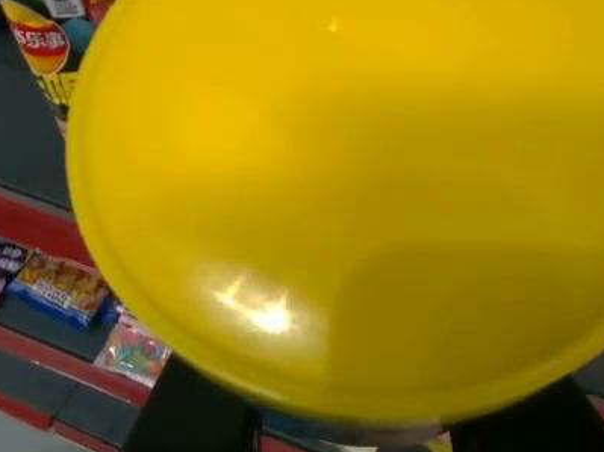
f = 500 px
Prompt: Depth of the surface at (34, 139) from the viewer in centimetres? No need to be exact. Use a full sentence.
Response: In camera coordinates, the surface at (34, 139) has a depth of 45 cm.

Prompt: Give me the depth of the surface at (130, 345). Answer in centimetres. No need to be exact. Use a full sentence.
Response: The surface at (130, 345) has a depth from the camera of 73 cm.

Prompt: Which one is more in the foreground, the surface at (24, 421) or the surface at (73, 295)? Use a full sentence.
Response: Of the surface at (24, 421) and the surface at (73, 295), the one in front from the camera's view is the surface at (73, 295).

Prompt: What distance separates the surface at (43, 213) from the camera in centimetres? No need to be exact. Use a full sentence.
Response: Seen from the camera, the surface at (43, 213) lies at a depth of 39 cm.

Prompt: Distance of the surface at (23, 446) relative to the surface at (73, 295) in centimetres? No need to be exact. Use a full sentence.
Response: The estimated distance from the surface at (23, 446) to the surface at (73, 295) is 61 cm.

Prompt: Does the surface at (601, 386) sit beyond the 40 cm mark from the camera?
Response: No

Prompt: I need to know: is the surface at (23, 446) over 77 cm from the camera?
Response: Yes

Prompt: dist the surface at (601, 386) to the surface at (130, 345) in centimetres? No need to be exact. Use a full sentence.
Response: The real-world distance between the surface at (601, 386) and the surface at (130, 345) is approximately 62 cm.

